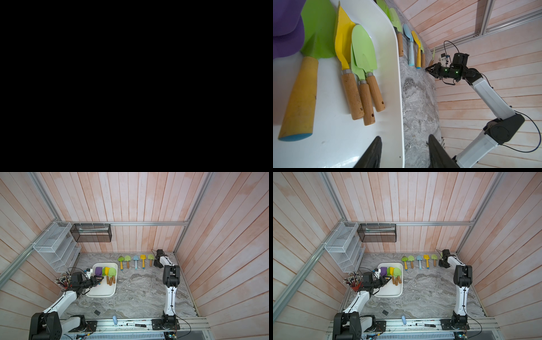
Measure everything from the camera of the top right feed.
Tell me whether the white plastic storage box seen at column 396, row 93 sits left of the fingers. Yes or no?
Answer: yes
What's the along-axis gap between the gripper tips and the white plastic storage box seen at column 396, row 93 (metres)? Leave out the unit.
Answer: 0.129
